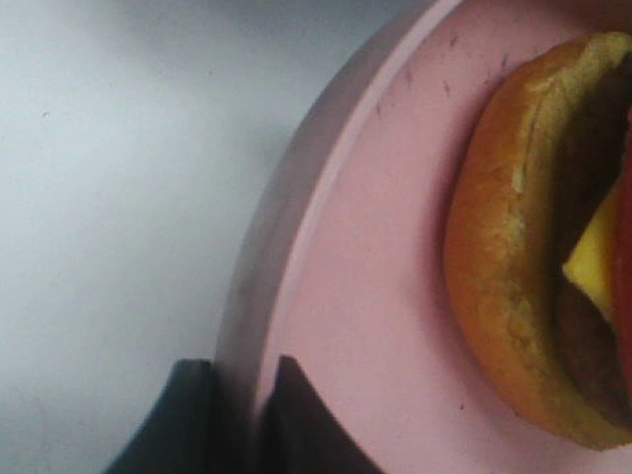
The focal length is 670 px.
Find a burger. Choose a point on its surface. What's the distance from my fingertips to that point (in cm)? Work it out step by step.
Where the fingertips would meet: pixel (233, 407), depth ≈ 12.0 cm
Burger: pixel (534, 300), depth ≈ 14.9 cm
Forward = object depth - fingertip depth = 14.9 - 12.0 = 2.9 cm
Right of the fingertips ≈ 6.6 cm
Down from the fingertips ≈ -1.6 cm
Total distance = sqrt(forward^2 + right^2 + down^2) = sqrt(2.9^2 + 6.6^2 + (-1.6)^2) = 7.4 cm
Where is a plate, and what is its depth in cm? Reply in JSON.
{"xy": [365, 286], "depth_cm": 15.1}
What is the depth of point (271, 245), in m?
0.111
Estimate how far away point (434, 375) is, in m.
0.165
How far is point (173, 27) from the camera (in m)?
0.257
